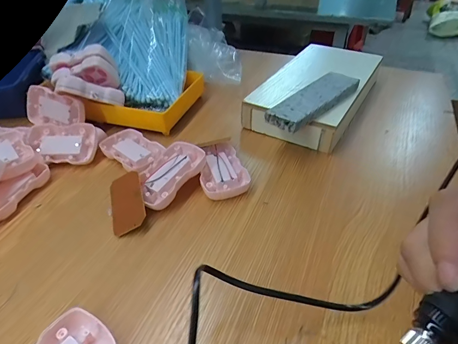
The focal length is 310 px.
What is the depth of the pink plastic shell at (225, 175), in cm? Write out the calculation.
Edges: (225, 142), (225, 199)
Physical size ~ 6.8 cm
Apparent size = 199 - 142 = 57 px
Depth = focal length * physical size / apparent size = 310 * 6.8 / 57 = 37.0 cm
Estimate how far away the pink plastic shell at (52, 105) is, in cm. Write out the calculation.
Edges: (26, 105), (83, 105)
Physical size ~ 8.1 cm
Apparent size = 83 - 26 = 57 px
Depth = focal length * physical size / apparent size = 310 * 8.1 / 57 = 44.1 cm
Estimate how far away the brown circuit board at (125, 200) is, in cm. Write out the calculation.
Edges: (125, 173), (131, 231)
Physical size ~ 6.2 cm
Apparent size = sqrt((131 - 125)**2 + (231 - 173)**2) = 58 px
Depth = focal length * physical size / apparent size = 310 * 6.2 / 58 = 33.1 cm
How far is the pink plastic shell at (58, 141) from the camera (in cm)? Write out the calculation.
Edges: (26, 141), (99, 141)
Physical size ~ 9.6 cm
Apparent size = 99 - 26 = 73 px
Depth = focal length * physical size / apparent size = 310 * 9.6 / 73 = 40.8 cm
